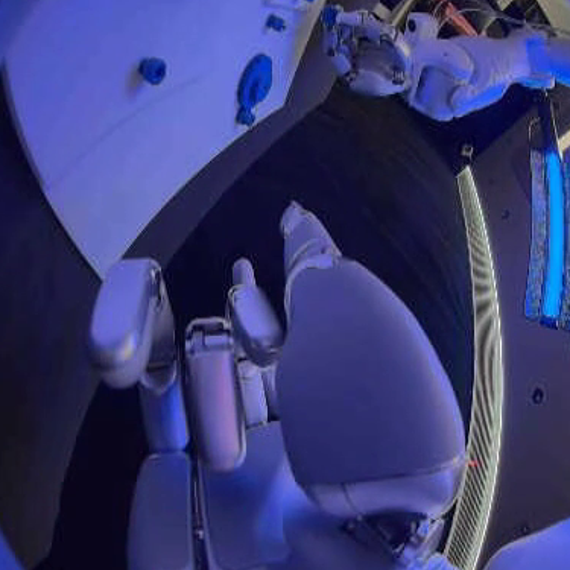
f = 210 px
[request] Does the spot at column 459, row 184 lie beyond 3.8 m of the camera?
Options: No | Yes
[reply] No
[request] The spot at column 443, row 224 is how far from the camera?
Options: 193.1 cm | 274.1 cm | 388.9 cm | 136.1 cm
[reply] 136.1 cm
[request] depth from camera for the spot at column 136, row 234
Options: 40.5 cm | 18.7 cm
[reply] 18.7 cm
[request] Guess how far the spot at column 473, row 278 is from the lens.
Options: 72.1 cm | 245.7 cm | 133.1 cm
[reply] 133.1 cm
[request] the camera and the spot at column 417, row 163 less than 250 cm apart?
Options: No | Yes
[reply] Yes
